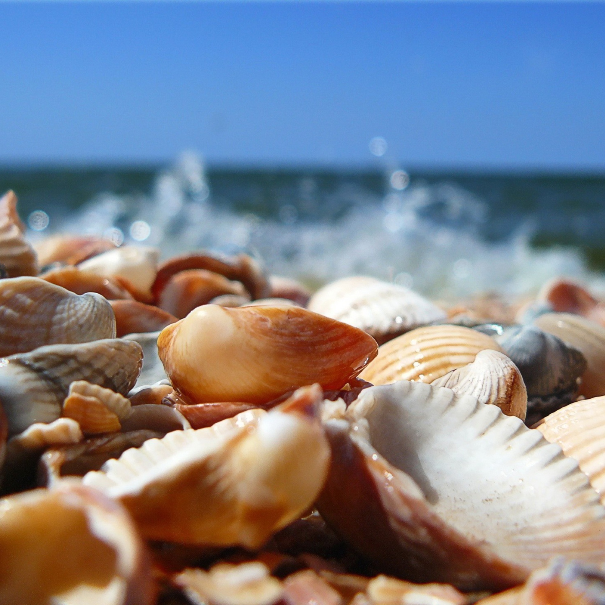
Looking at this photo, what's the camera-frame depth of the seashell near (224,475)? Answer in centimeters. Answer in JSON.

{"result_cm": 9.3}

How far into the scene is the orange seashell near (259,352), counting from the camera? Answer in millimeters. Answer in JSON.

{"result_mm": 119}

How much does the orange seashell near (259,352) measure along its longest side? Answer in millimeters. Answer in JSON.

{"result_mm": 27}

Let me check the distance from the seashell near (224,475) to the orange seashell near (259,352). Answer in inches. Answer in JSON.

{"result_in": 1.1}

